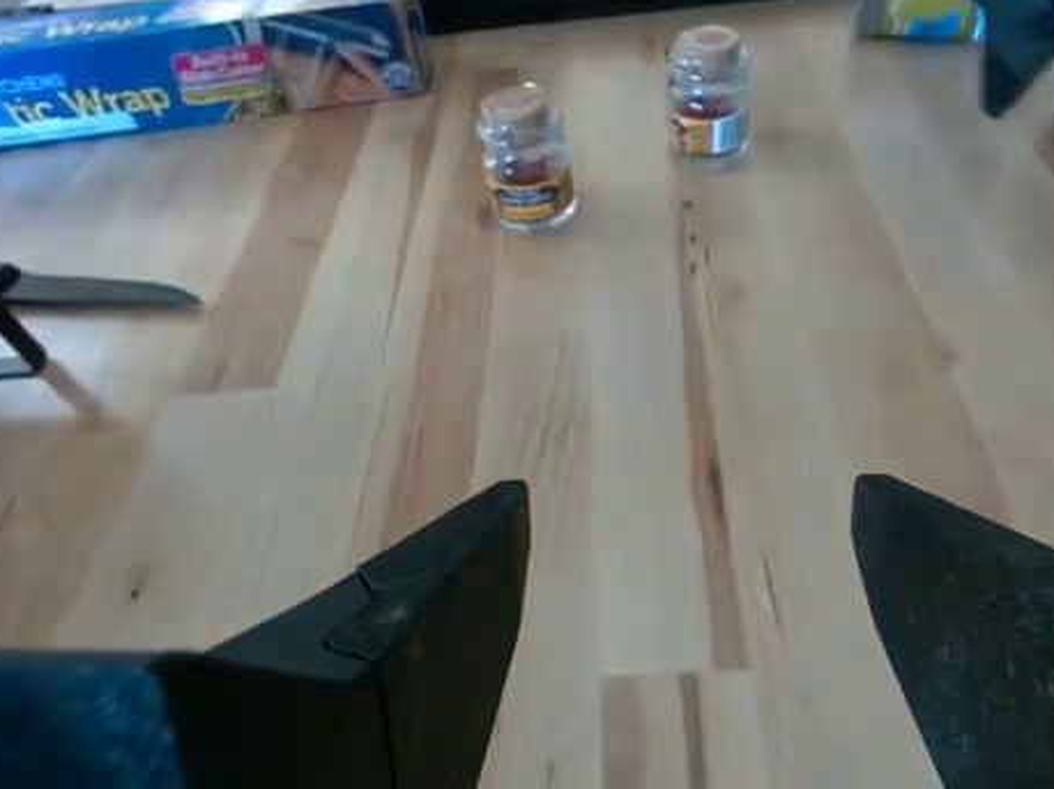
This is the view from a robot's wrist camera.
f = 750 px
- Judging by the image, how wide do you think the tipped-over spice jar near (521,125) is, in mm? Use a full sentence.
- The span of the tipped-over spice jar near (521,125) from edge to edge is 38 millimeters.
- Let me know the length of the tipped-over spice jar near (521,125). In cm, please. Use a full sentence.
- Lengthwise, the tipped-over spice jar near (521,125) comes in at around 6.3 centimeters.
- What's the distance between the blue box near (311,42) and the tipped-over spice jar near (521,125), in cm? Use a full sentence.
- The segment joining the blue box near (311,42) and the tipped-over spice jar near (521,125) has a length of 19.6 centimeters.
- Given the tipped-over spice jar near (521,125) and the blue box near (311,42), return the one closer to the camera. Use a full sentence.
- Checking the tipped-over spice jar near (521,125) against the blue box near (311,42), the one with less depth is the tipped-over spice jar.
